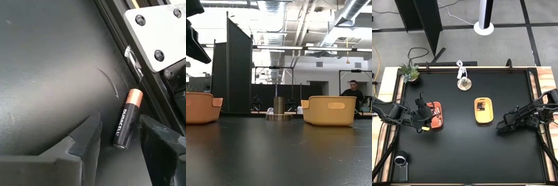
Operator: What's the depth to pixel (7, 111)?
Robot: About 9 centimetres.
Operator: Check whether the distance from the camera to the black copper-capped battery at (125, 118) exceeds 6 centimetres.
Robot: Yes.
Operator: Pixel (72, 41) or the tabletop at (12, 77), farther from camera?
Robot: Pixel (72, 41).
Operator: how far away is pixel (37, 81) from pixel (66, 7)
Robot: About 6 centimetres.
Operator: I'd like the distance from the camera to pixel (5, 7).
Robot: About 10 centimetres.
